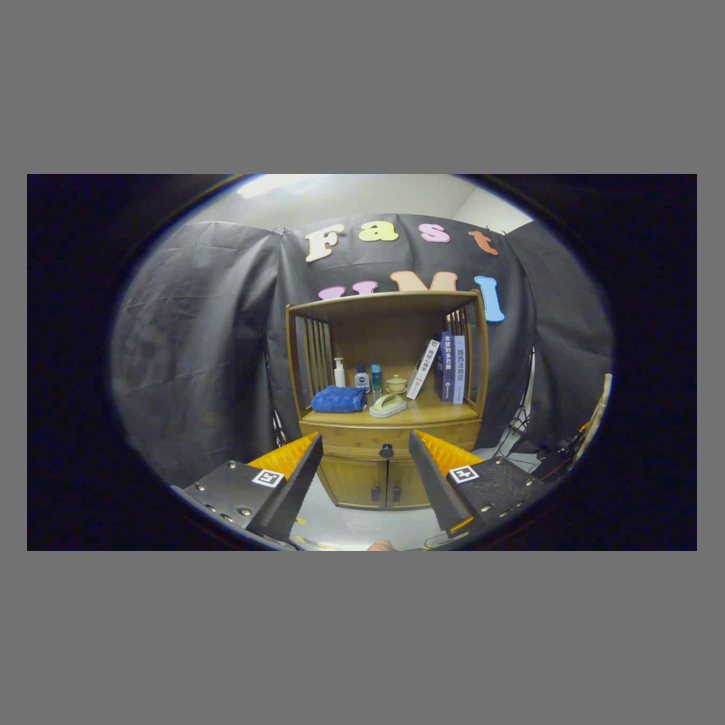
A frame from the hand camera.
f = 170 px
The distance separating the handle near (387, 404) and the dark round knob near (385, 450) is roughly 15.8cm.
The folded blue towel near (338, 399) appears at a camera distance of 52.2cm.
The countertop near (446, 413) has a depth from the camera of 45.0cm.
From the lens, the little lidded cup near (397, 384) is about 66.3cm away.
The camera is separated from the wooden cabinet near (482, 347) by 37.8cm.
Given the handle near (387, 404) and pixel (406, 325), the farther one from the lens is pixel (406, 325).
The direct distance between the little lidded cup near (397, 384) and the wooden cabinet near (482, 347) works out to 36.8cm.
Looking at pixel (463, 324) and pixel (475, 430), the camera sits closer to pixel (475, 430).
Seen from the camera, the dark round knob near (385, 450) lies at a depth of 42.5cm.
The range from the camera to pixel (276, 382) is 81.8cm.
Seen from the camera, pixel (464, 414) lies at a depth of 42.2cm.
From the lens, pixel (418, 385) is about 59.4cm away.
